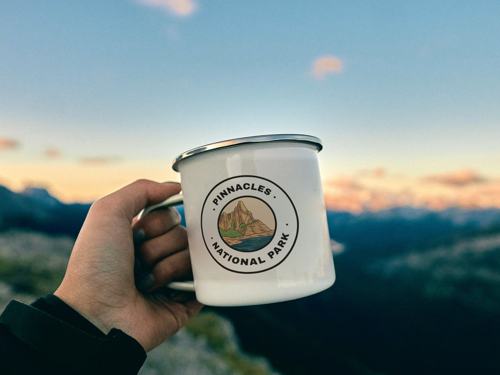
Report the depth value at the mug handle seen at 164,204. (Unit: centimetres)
26.0 cm
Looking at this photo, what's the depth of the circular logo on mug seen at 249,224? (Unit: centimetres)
19.3 cm
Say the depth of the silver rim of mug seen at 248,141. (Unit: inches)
7.6 in
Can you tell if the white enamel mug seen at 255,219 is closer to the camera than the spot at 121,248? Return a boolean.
true
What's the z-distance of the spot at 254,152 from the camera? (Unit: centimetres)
19.4 cm
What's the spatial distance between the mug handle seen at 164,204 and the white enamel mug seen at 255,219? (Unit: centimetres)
9.3 cm
